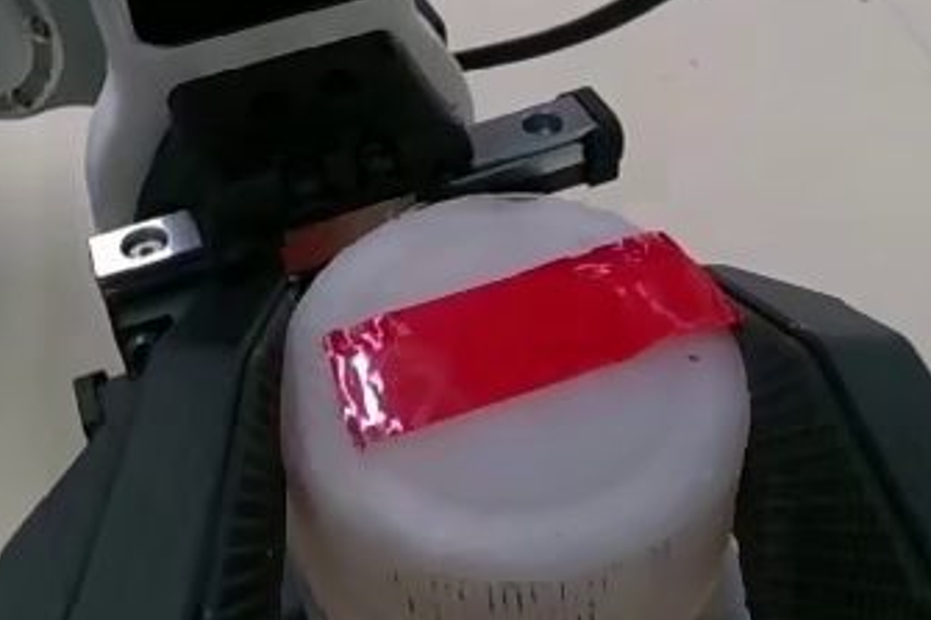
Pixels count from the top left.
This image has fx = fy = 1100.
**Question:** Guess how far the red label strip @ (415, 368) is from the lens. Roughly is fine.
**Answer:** 8 cm

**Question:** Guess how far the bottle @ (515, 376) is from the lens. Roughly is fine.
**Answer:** 8 cm

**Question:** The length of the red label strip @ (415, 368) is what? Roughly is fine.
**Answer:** 3 cm

